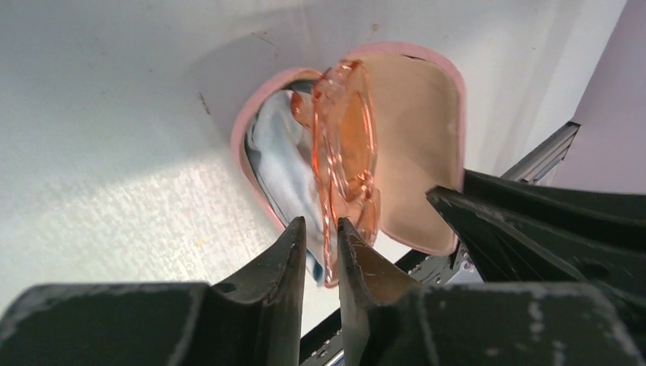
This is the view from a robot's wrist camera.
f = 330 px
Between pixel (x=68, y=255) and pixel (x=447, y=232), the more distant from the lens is pixel (x=447, y=232).
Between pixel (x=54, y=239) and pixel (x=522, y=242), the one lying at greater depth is pixel (x=522, y=242).
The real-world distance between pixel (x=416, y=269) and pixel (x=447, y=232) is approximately 226 mm.
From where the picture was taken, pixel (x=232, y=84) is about 144 mm away.
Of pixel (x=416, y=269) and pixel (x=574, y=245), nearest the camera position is pixel (x=574, y=245).
